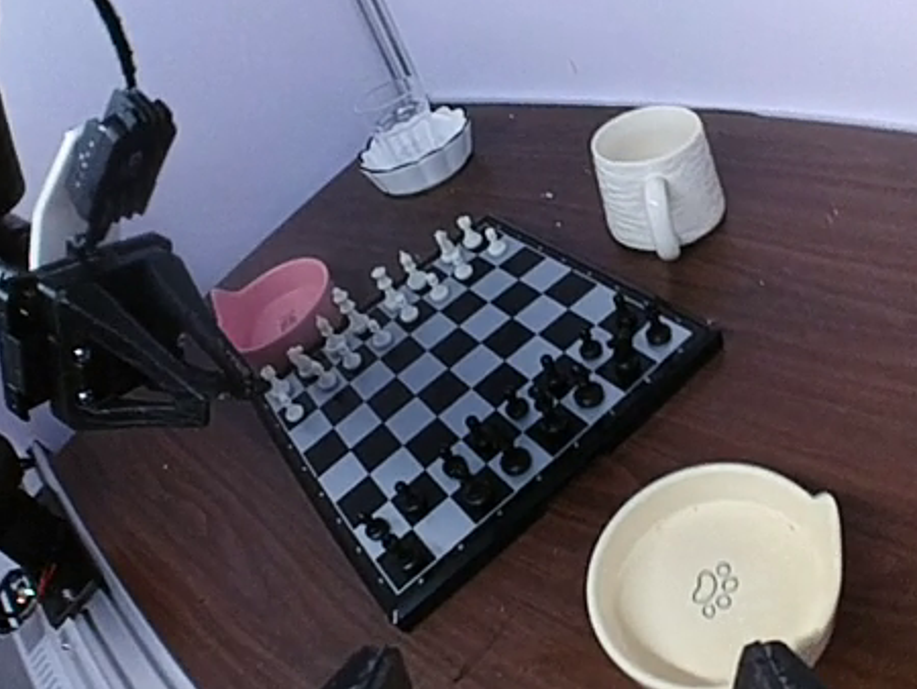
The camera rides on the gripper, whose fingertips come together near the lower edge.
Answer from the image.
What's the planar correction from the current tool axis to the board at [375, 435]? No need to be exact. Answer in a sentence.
The alignment correction needed for the board at [375, 435] in gripper coordinates is 13 cm left and 19 cm down.

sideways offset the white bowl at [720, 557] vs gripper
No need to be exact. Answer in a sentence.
The left/right gap between the gripper fingers and the white bowl at [720, 557] measures 8 cm right.

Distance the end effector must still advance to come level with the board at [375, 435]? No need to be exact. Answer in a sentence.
The approach depth from the fingertips to the board at [375, 435] is about 34 cm.

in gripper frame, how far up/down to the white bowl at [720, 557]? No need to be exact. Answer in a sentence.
The gripper's vertical error to the white bowl at [720, 557], expressed in its own frame, is 17 cm down.

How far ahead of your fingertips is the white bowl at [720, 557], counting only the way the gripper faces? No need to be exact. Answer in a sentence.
Measured along the approach axis, the fingertips are short of the white bowl at [720, 557] by 20 cm.

